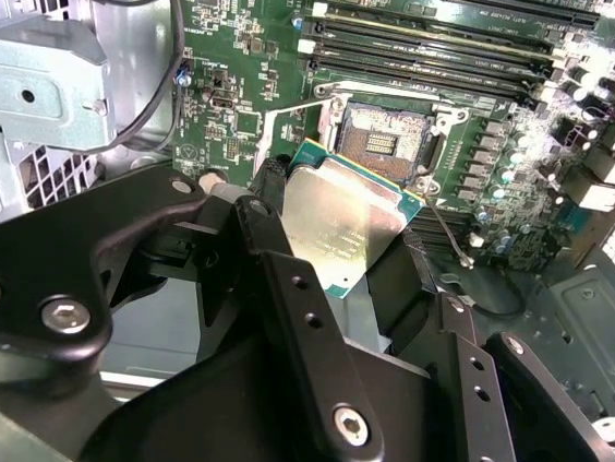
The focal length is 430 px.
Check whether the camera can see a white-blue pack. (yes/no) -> no
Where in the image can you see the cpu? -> (347, 211)
